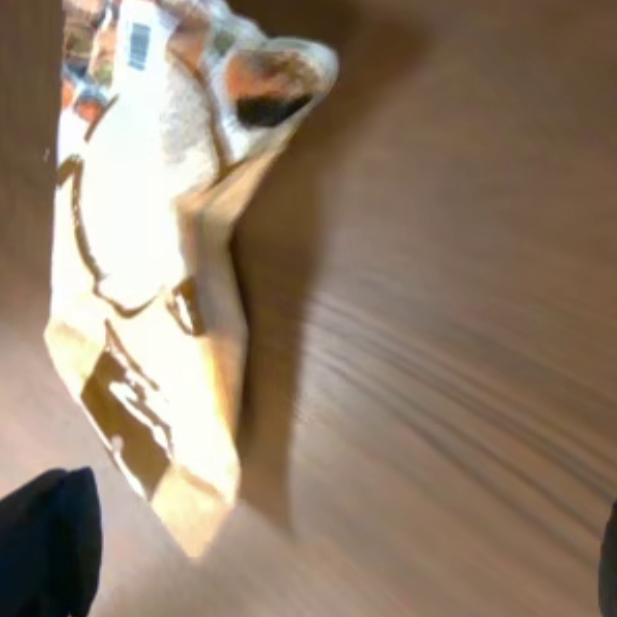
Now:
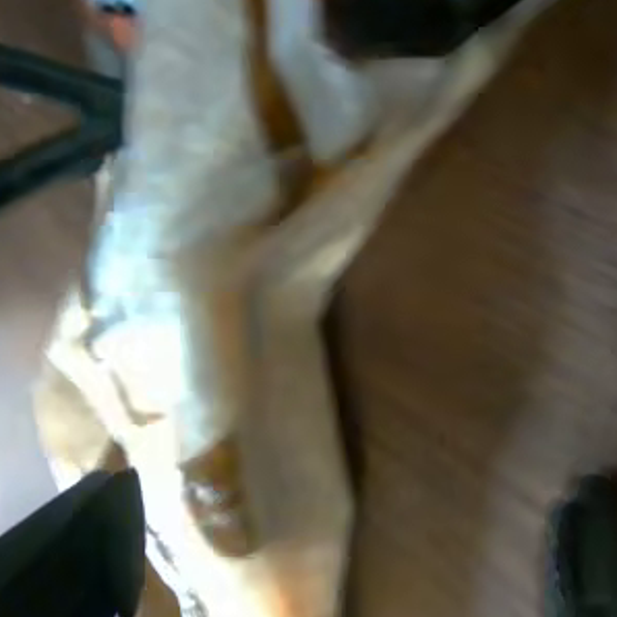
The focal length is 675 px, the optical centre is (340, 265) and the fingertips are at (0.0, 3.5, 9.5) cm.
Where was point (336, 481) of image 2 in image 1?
[237, 313]
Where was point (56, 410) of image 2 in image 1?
[63, 342]
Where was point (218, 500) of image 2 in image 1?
[187, 305]
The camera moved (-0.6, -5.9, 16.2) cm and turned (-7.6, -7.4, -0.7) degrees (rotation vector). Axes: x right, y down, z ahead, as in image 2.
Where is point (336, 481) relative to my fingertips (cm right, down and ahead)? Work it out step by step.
Same point in image 1: (237, 313)
Lens distortion: small
Corrected for the turn = (237, 313) rotated by (7.6, 7.4, 0.7) degrees = (325, 222)
Disparity in y = 222 - 481 = -259 px
Pixels from centre = 222 - 265 = -43 px
Depth = (focal length × move down - pixels from centre × move ahead) / disparity = (675 × (-5.9) - (-43) × 16.2) / (-259) = (-3982.5 - (-696.6)) / (-259) = -3285.9 / (-259) = 12.7 cm
Right of the camera = (x - centre x) × depth / focal length = (336 - 340) × 12.7 / 675 = -0.1 cm
Down from the camera = (y - centre y) × depth / focal length = (481 - 265) × 12.7 / 675 = 4.1 cm
From the fingertips = (right, down, depth) - fingertips = (-0.1, 4.1, 12.7) - (0.0, 3.5, 9.5) = (-0.1, 0.6, 3.2) cm
Between the fingers? no
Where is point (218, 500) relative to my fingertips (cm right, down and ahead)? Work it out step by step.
Same point in image 1: (187, 305)
Lens distortion: small
Corrected for the turn = (187, 305) rotated by (7.6, 7.4, 0.7) degrees = (277, 214)
Disparity in y = 214 - 500 = -286 px
Pixels from centre = 214 - 265 = -51 px
Depth = (focal length × move down - pixels from centre × move ahead) / disparity = (675 × (-5.9) - (-51) × 16.2) / (-286) = (-3982.5 - (-826.2)) / (-286) = -3156.3 / (-286) = 11.0 cm
Right of the camera = (x - centre x) × depth / focal length = (218 - 340) × 11.0 / 675 = -2.0 cm
Down from the camera = (y - centre y) × depth / focal length = (500 - 265) × 11.0 / 675 = 3.8 cm
From the fingertips = (right, down, depth) - fingertips = (-2.0, 3.8, 11.0) - (0.0, 3.5, 9.5) = (-2.0, 0.3, 1.5) cm
Between the fingers? maybe
